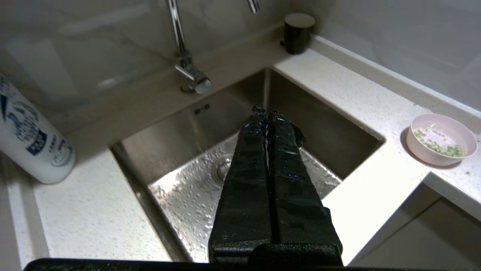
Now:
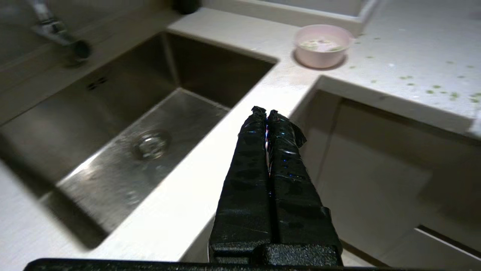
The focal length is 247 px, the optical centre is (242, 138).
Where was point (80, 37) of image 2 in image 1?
[197, 63]
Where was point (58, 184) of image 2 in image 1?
[148, 187]
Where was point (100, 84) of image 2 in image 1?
[204, 110]
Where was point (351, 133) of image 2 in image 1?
[439, 228]
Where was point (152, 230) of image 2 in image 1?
out of view
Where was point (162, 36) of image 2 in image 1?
[266, 72]
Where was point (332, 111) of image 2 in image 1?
[426, 202]
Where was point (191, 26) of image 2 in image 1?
[296, 70]
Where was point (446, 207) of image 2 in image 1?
out of view
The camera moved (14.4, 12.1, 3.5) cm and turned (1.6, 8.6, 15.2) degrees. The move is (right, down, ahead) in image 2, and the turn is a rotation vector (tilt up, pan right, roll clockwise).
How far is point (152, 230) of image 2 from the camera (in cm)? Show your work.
In image 1: out of view, so can't triangulate
Depth ≈ 32.0 cm
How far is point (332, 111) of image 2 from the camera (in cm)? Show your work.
In image 1: (426, 202)
Lens distortion: small
Corrected for the turn = (426, 202) rotated by (-1.6, -8.6, -15.2) degrees = (385, 161)
Shift in x = 385 - 332 = 53 px
Pixels from centre = 385 - 242 = 143 px
Depth = (focal length * move right - pixels from centre * move ahead) / shift = (247 * 14.4 - 143 * 3.5) / 53 = (3556.8 - 500.5) / 53 = 3056.3 / 53 = 57.7 cm
